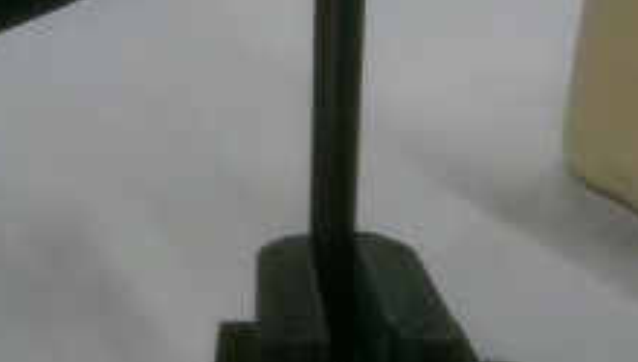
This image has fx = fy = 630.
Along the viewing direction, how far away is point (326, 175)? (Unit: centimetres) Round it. 9 centimetres
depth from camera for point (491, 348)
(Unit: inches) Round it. 8 inches
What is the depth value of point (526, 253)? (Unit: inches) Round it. 9 inches
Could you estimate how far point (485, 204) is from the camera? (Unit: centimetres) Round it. 25 centimetres
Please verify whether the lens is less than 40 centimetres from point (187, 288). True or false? true
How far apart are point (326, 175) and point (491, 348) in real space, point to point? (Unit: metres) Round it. 0.14 metres
